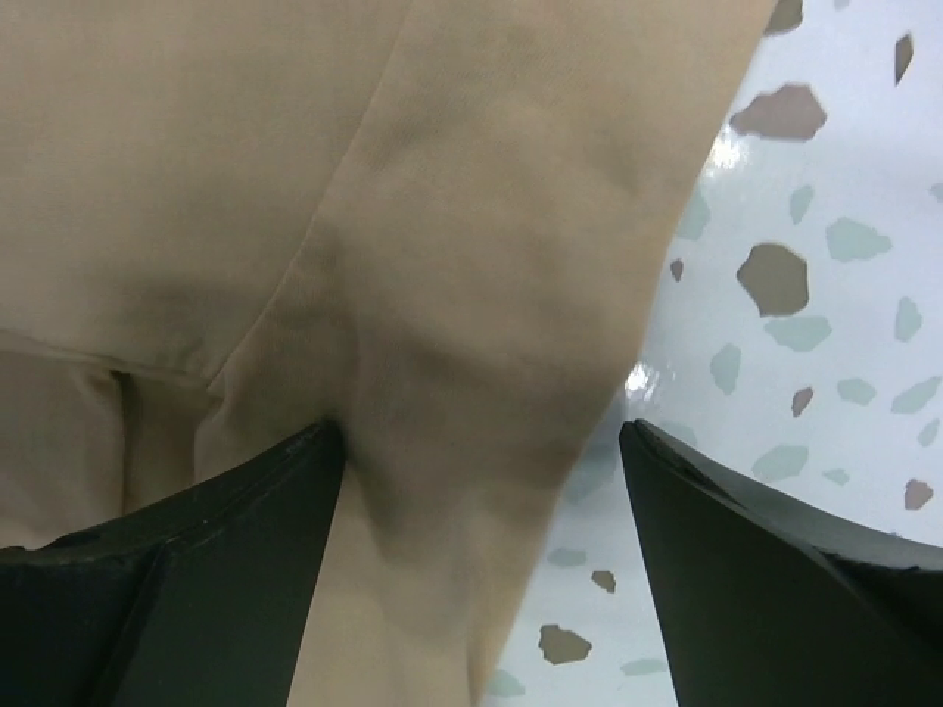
For this frame, decide whether the end effector is aligned with the tan cloth at 388,217 to within 0.026 metres. Answer yes or no. Answer: no
find the forward offset of the tan cloth at 388,217 from the fingertips along the gripper's axis
Give it in m. Answer: Along the gripper's pointing direction, the tan cloth at 388,217 lies ahead of the fingertips by 0.023 metres.
